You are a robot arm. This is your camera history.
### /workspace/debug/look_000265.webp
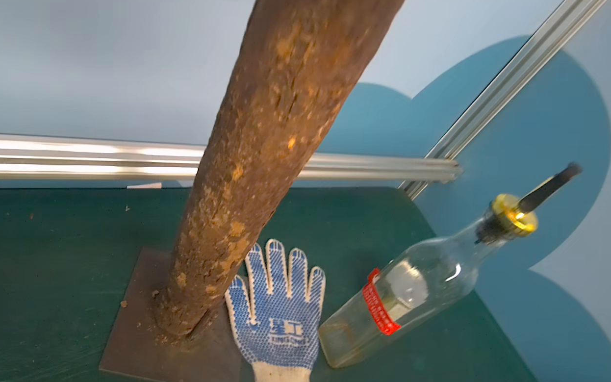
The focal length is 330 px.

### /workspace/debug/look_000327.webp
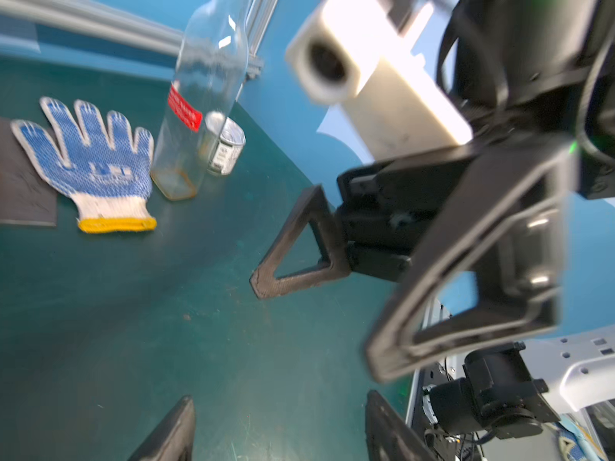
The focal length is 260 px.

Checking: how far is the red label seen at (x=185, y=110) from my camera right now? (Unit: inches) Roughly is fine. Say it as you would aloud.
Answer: Eleven inches
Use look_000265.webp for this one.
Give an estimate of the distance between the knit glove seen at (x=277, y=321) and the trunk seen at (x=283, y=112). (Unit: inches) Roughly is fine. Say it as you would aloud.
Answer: Twelve inches
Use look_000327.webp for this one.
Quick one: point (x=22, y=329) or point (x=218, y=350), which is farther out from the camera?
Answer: Point (x=218, y=350)
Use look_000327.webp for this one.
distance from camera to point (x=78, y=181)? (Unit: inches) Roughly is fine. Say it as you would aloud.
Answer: Ten inches
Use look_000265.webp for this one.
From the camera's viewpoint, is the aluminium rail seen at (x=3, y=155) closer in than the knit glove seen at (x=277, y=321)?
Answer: Yes
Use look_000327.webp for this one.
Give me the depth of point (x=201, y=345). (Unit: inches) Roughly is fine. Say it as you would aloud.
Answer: Ten inches
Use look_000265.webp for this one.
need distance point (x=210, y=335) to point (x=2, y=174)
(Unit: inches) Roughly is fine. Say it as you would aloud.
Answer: Ten inches
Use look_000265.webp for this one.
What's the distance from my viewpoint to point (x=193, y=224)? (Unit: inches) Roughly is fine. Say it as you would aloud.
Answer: Eight inches
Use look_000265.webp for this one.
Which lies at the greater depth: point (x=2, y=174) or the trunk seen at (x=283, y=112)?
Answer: Point (x=2, y=174)
